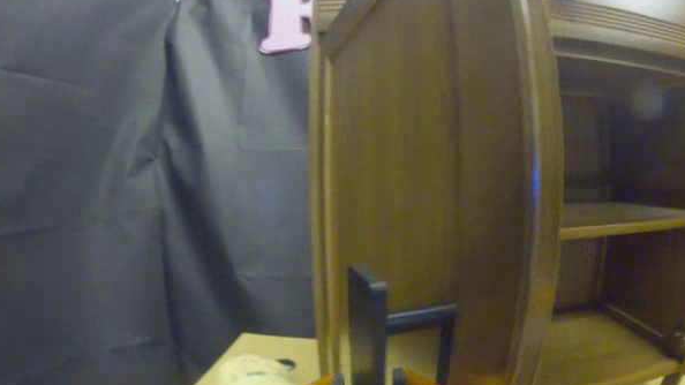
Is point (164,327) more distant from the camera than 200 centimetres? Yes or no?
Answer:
no
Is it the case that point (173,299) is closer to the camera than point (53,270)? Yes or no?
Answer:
no
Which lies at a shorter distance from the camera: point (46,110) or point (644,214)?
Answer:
point (644,214)
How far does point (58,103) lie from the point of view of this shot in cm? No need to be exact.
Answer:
72 centimetres
